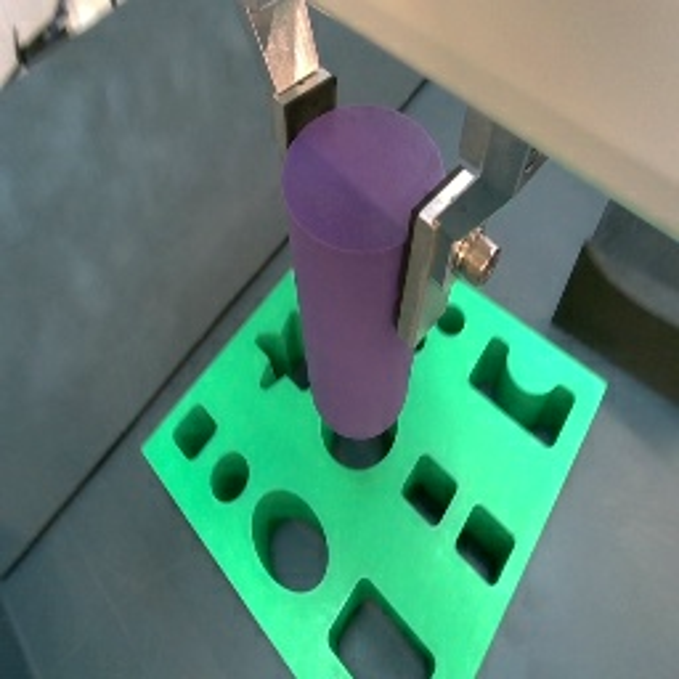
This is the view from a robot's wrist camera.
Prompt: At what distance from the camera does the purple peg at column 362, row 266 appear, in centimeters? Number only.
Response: 11

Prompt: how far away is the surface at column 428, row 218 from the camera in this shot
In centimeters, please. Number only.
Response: 10

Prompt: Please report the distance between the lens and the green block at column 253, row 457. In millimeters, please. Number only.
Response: 279

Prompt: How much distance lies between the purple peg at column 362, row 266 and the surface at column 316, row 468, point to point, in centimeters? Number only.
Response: 18

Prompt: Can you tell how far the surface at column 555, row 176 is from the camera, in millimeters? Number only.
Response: 426

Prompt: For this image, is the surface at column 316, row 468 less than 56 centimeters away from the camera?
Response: yes

